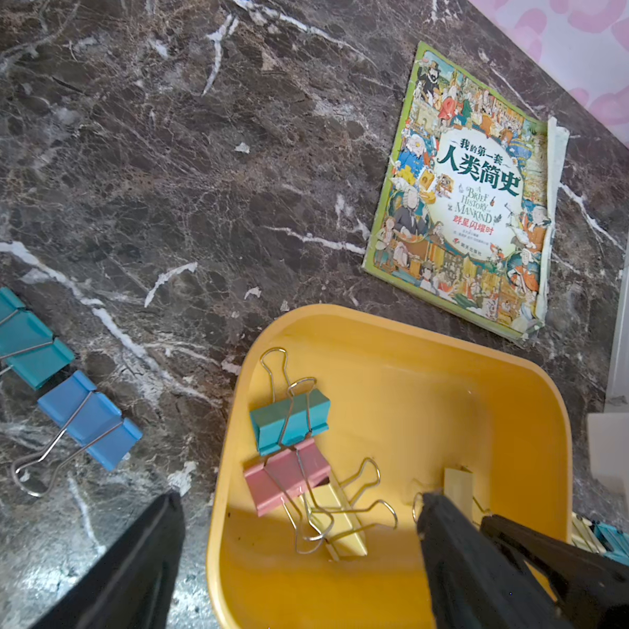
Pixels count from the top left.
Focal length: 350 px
Would cropping away the left half of this picture keep the picture book in view?
(1) no
(2) yes
2
Suppose someone nudged the picture book farther from the gripper. In the camera's view, would it shift right or left?
(1) left
(2) right
2
